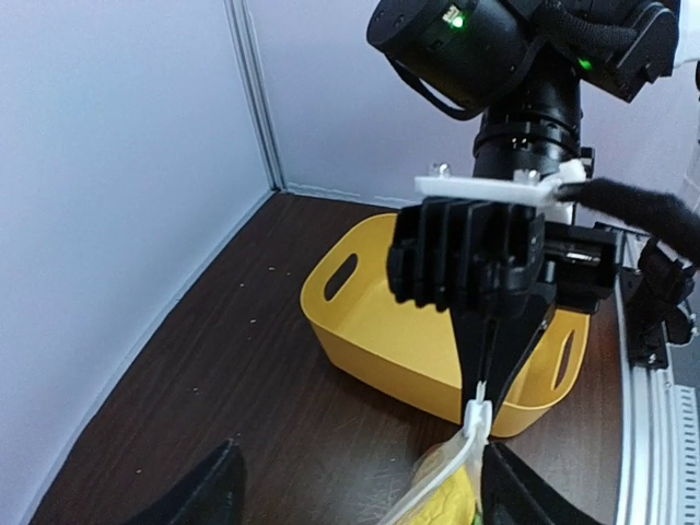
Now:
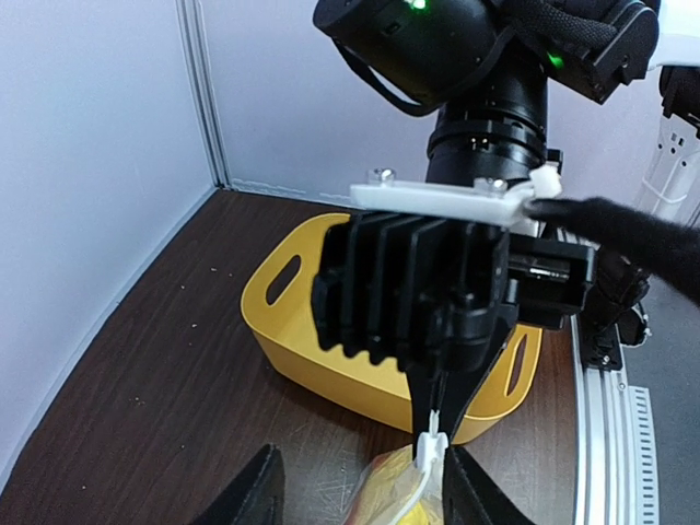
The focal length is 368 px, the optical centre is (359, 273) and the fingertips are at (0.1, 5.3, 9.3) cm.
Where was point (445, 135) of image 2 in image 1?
[489, 136]
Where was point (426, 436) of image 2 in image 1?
[473, 403]
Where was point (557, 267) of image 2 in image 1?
[590, 251]
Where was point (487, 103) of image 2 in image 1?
[524, 106]
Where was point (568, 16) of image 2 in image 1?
[589, 25]
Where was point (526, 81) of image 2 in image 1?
[559, 85]
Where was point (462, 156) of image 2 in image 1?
[503, 154]
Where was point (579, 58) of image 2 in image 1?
[604, 61]
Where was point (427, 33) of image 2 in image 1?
[466, 47]
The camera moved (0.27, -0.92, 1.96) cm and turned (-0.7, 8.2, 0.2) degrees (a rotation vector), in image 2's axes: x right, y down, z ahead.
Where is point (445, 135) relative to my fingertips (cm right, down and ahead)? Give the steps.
In image 1: (489, 136)
Lens distortion: too large to triangulate
Estimated depth ≈ 15.1 cm
Right of the camera ≈ 3.8 cm
Down from the camera ≈ -6.1 cm
From the fingertips = (right, down, depth) - fingertips = (3.8, -6.1, 15.1) - (0.1, 5.3, 9.3) = (3.7, -11.4, 5.8) cm
Would closing now pinch that exact spot? no
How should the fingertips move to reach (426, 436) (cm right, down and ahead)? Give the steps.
In image 1: (473, 403)
Lens distortion: significant, but it mostly cancels in the depth
With the camera's turn undone = (473, 403) rotated by (0.7, -8.2, -0.2) degrees = (417, 393)
Disparity in y = 393 - 436 = -43 px
Pixels from centre = 393 - 273 = 120 px
Depth = (focal length × move down - pixels from centre × move ahead) / disparity = (368 × (-0.92) - 120 × 1.96) / (-43) = (-338.56 - 235.2) / (-43) = -573.76 / (-43) = 13.3 cm
Right of the camera ≈ 2.6 cm
Down from the camera ≈ 6.4 cm
From the fingertips = (right, down, depth) - fingertips = (2.6, 6.4, 13.3) - (0.1, 5.3, 9.3) = (2.5, 1.1, 4.0) cm
Would closing now pinch that exact spot? no
